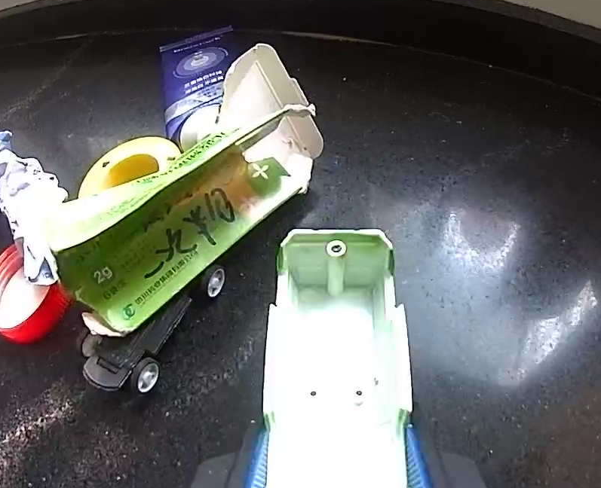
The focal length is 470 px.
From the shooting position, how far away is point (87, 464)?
0.518 feet

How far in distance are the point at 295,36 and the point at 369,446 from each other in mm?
272

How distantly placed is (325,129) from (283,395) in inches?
6.32

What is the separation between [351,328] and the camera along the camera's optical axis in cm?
12.7

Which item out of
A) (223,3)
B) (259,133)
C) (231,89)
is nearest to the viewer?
(259,133)

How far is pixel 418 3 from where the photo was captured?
0.800 ft

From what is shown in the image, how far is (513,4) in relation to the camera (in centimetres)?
22.8

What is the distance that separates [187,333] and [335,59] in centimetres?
18.9

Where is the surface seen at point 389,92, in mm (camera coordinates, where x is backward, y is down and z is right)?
(-250, -87, 49)

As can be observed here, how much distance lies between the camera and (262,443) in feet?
0.322

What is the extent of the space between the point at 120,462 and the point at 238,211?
11.3 cm

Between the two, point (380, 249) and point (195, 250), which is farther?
point (195, 250)

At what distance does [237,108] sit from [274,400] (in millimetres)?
136

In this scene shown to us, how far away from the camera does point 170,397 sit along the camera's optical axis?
0.557ft

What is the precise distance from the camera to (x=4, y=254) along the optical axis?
0.205 metres

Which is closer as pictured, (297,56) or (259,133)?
(259,133)

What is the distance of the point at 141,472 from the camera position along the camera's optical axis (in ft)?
0.505

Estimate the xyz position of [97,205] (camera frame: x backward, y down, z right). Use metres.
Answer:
(-0.156, -0.016, -0.073)

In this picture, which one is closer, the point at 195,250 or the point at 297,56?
the point at 195,250

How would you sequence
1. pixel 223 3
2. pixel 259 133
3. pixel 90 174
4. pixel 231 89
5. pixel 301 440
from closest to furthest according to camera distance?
1. pixel 301 440
2. pixel 259 133
3. pixel 231 89
4. pixel 90 174
5. pixel 223 3

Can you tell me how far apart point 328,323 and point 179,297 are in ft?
0.247

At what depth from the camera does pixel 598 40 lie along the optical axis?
20.8cm

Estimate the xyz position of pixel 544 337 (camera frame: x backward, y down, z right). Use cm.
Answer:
(-16.2, 3.5, 9.6)
